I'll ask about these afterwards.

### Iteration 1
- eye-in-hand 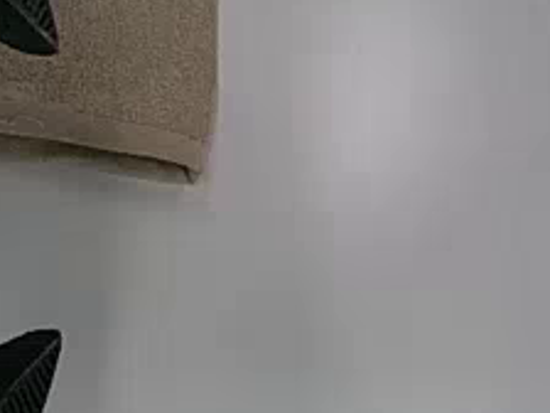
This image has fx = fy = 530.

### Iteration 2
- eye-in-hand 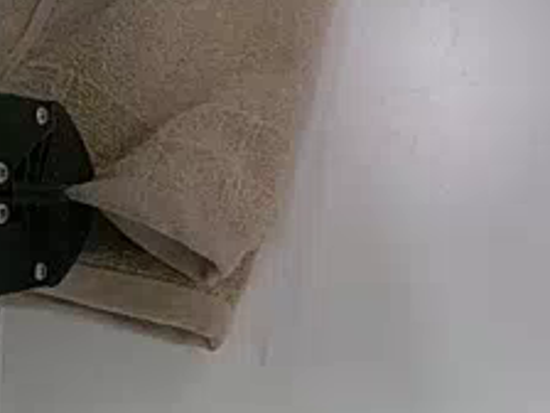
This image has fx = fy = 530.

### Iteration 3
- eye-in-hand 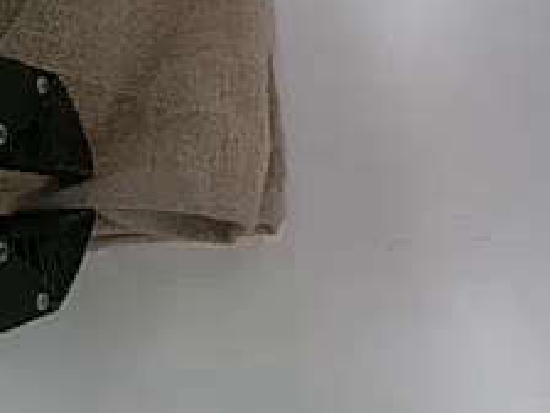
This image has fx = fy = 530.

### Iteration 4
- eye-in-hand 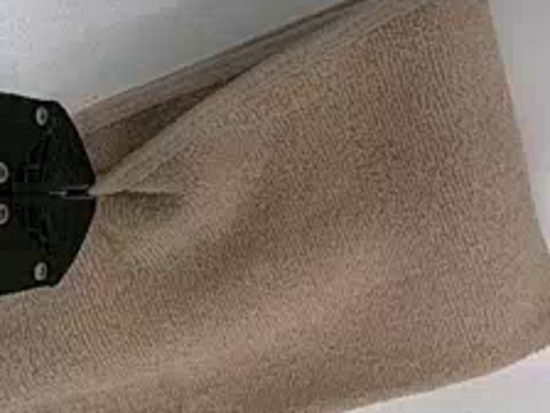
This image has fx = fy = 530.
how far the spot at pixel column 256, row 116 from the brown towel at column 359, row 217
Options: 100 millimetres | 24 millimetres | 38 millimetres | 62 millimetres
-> 62 millimetres
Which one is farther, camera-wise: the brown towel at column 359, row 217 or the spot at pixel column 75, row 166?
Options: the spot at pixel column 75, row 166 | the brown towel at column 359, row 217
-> the brown towel at column 359, row 217
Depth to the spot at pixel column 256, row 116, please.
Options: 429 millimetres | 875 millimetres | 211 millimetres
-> 211 millimetres
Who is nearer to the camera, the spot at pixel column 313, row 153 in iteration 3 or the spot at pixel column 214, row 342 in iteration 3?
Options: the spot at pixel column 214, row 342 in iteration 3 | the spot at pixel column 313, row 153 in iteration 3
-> the spot at pixel column 214, row 342 in iteration 3
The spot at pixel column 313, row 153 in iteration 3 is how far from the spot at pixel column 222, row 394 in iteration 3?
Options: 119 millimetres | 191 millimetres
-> 119 millimetres
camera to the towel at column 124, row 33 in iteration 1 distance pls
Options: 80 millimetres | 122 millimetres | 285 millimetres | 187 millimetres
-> 285 millimetres
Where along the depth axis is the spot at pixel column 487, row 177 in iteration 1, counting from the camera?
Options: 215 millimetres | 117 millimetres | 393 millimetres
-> 393 millimetres
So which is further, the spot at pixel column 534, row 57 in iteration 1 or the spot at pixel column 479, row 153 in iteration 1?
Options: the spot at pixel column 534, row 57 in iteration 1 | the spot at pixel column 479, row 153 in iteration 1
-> the spot at pixel column 534, row 57 in iteration 1
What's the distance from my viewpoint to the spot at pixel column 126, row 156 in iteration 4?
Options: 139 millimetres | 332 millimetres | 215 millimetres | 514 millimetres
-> 215 millimetres
